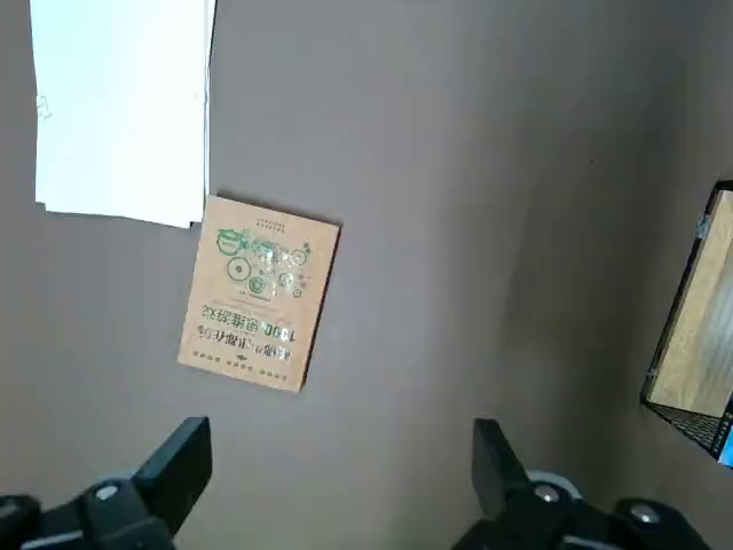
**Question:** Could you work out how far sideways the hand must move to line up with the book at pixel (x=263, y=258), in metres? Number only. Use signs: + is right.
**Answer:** -0.133

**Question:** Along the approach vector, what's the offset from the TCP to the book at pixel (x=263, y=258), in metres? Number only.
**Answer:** 0.418

